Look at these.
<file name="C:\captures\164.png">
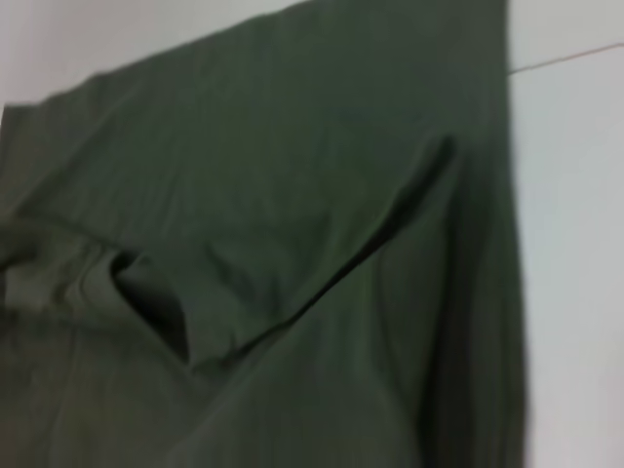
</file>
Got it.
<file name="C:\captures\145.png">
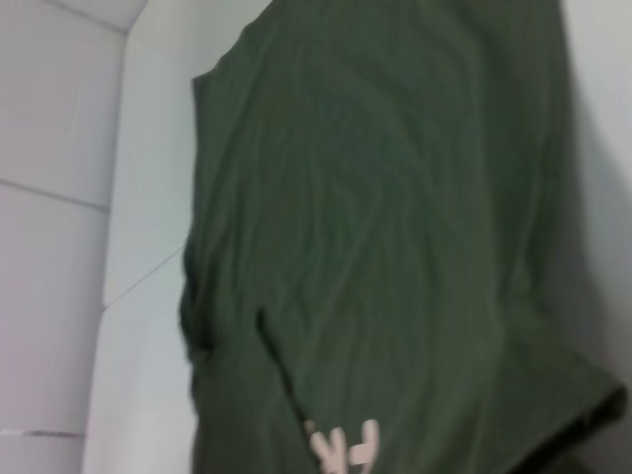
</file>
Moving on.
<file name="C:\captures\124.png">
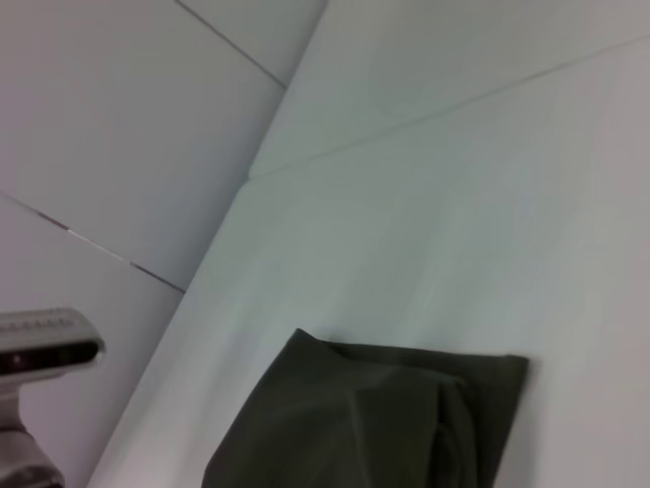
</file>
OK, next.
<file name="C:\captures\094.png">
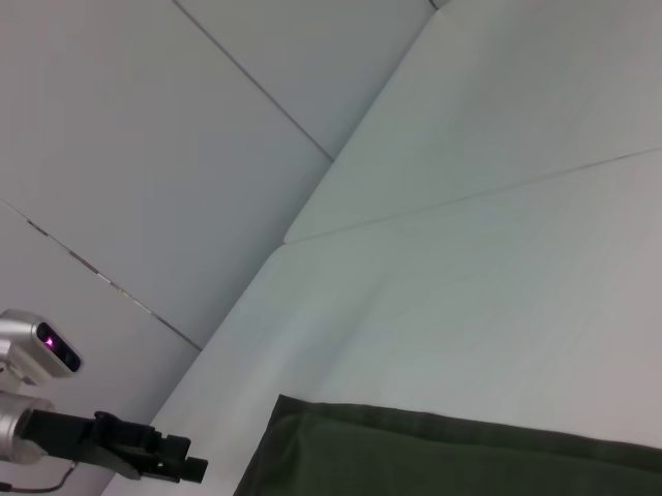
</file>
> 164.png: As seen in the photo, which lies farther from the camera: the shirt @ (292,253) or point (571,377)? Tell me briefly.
Probably the shirt @ (292,253).
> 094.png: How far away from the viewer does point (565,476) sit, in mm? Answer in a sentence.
Point (565,476) sits about 326 millimetres away.
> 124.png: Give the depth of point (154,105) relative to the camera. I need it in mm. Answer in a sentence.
I'd say 1003 millimetres.
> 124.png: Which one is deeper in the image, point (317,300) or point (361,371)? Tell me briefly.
Probably point (317,300).
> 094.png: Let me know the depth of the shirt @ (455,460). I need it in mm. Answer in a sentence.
It's 384 millimetres away.
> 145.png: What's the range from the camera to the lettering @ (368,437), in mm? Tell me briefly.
Somewhere near 413 millimetres.
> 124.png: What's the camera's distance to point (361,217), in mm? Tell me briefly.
649 millimetres from the camera.
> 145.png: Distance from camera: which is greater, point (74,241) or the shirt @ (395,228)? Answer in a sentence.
I think point (74,241).
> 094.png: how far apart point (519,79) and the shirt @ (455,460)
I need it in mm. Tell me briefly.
Just about 530 millimetres.
